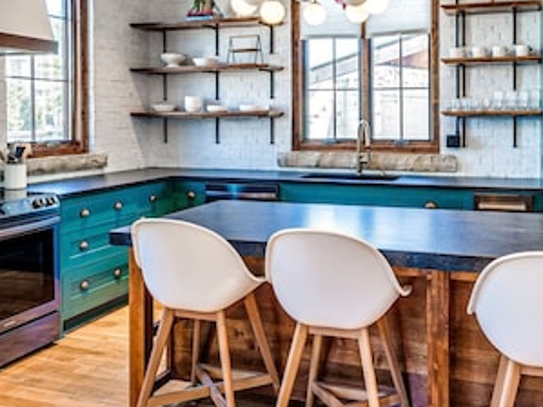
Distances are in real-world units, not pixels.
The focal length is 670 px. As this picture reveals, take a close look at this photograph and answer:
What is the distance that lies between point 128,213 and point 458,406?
2.76m

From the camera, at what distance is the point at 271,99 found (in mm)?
5607

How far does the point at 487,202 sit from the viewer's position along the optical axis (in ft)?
14.3

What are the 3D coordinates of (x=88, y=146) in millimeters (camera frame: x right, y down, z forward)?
(-1414, -450, 5172)

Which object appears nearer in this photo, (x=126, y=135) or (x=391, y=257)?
(x=391, y=257)

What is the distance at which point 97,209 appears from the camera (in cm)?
437

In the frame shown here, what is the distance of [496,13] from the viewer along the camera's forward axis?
4873mm

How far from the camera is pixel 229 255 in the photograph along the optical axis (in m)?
2.39

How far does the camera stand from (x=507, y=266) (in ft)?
6.40

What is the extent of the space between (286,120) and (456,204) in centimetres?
175

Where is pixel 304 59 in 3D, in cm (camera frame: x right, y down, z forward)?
(28, -121, 551)

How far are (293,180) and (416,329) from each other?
2295mm

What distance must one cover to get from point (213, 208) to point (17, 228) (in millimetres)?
1148

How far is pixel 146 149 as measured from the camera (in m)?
5.87

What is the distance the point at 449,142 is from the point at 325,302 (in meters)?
3.09

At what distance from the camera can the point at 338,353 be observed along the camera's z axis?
9.44 ft

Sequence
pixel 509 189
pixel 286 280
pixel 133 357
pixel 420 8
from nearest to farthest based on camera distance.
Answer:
pixel 286 280 → pixel 133 357 → pixel 509 189 → pixel 420 8

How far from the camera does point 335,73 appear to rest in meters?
5.43

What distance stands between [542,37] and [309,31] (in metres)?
1.84

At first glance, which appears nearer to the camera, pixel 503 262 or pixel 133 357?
pixel 503 262

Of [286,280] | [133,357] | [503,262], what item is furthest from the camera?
[133,357]

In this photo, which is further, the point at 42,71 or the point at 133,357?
the point at 42,71

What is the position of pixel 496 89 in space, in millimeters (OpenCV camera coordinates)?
(1693, -857, 4935)
